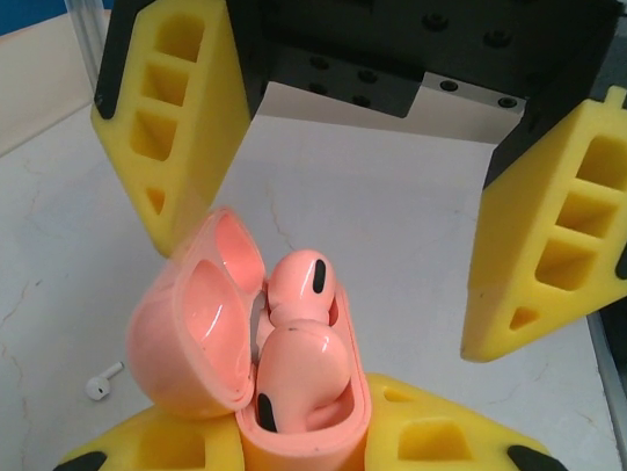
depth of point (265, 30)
139 mm
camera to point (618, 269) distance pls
98 mm
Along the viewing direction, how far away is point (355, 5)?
120 mm
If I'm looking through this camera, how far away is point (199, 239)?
81 mm
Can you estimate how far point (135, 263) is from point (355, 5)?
375 mm
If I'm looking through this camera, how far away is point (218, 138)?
122 mm
